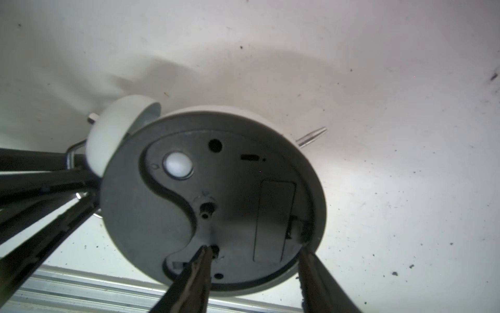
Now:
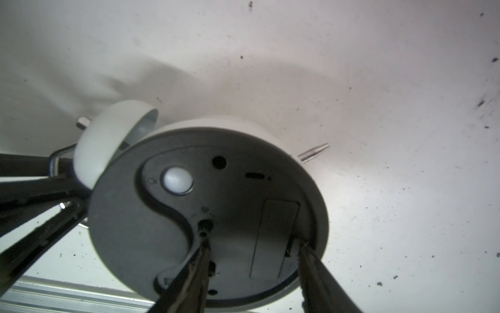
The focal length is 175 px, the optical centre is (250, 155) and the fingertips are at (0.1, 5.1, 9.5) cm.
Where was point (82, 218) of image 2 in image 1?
[98, 207]
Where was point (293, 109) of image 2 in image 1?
[294, 96]
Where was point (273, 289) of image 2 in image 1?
[277, 273]
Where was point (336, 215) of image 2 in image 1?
[345, 202]
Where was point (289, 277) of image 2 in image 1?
[291, 260]
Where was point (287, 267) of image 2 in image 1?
[289, 249]
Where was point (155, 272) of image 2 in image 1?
[163, 255]
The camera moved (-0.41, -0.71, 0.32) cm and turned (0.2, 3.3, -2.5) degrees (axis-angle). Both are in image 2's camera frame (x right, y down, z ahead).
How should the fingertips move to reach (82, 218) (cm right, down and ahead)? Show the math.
Match in image 1: (98, 207)
Lens distortion: small
Without the rotation = (98, 207) rotated by (-0.2, -3.3, 2.5) degrees = (77, 203)
Shift in y = 203 - 218 = -15 px
Pixels from centre = 203 - 155 = 48 px
Depth = (focal length * move down - pixels from centre * move ahead) / shift = (175 * (-0.71) - 48 * 0.32) / (-15) = (-124.25 - 15.36) / (-15) = -139.61 / (-15) = 9.3 cm
Right of the camera: about -8.9 cm
Down from the camera: about 3.1 cm
From the fingertips = (right, down, depth) - fingertips = (-8.9, 3.1, 9.3) - (0.1, 5.1, 9.5) = (-9.0, -2.0, -0.2) cm
Between the fingers? no
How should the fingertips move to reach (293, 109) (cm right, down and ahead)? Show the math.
Match in image 1: (294, 96)
Lens distortion: small
Without the rotation = (294, 96) rotated by (-0.2, -3.3, 2.5) degrees = (286, 99)
Shift in y = 99 - 109 = -10 px
Pixels from centre = 99 - 155 = -56 px
Depth = (focal length * move down - pixels from centre * move ahead) / shift = (175 * (-0.71) - (-56) * 0.32) / (-10) = (-124.25 - (-17.92)) / (-10) = -106.33 / (-10) = 10.6 cm
Right of the camera: about 2.6 cm
Down from the camera: about -2.6 cm
From the fingertips = (right, down, depth) - fingertips = (2.6, -2.6, 10.6) - (0.1, 5.1, 9.5) = (2.5, -7.7, 1.1) cm
Between the fingers? no
